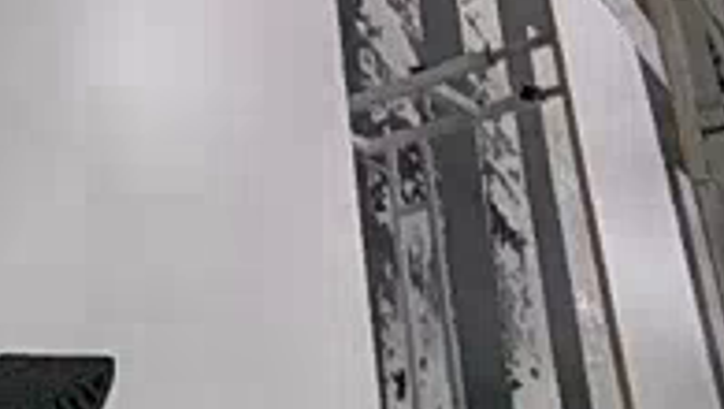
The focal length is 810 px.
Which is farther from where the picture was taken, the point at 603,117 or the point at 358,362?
the point at 603,117

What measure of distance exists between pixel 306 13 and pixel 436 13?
2.24 m

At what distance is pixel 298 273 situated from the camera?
1.807 ft

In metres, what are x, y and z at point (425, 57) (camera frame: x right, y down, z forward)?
(0.209, -0.486, 2.620)

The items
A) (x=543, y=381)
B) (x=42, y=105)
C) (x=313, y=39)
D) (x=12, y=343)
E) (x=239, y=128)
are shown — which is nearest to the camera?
(x=12, y=343)

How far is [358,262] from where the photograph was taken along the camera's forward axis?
0.61m

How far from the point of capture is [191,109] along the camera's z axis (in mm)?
499

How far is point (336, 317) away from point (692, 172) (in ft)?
20.85

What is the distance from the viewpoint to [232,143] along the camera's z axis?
0.53m

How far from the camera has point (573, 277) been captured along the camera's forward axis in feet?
10.90

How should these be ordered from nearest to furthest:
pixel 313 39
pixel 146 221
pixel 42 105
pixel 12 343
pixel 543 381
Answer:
pixel 12 343 < pixel 42 105 < pixel 146 221 < pixel 313 39 < pixel 543 381

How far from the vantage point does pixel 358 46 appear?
7.414ft

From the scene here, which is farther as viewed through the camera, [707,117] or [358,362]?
[707,117]

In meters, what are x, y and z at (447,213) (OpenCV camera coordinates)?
(0.264, 0.024, 2.494)

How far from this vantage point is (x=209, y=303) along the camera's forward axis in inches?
18.82

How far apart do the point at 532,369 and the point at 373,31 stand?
125.1 cm

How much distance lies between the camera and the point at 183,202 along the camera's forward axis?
1.569ft

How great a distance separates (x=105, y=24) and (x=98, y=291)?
15.1cm

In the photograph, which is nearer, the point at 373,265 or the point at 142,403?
the point at 142,403

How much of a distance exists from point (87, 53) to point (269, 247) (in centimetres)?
16.8

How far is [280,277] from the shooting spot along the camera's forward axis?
53.3cm

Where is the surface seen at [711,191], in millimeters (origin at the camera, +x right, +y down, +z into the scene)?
(2935, -109, 6644)

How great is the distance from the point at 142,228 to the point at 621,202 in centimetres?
102.8
